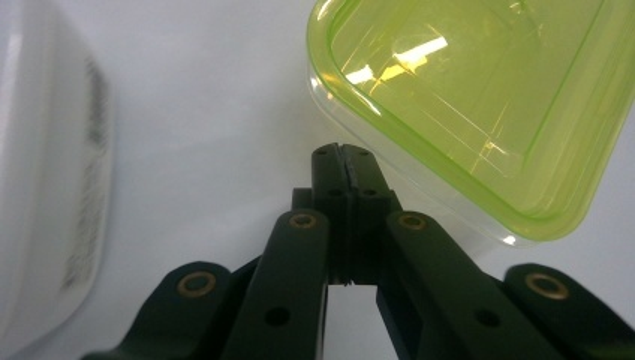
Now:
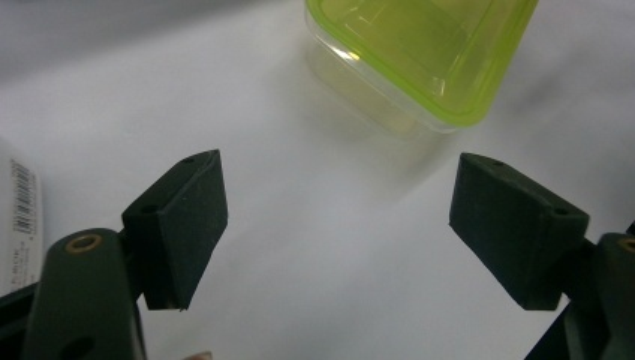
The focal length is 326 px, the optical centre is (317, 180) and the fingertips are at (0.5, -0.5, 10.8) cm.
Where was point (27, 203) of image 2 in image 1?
[101, 114]
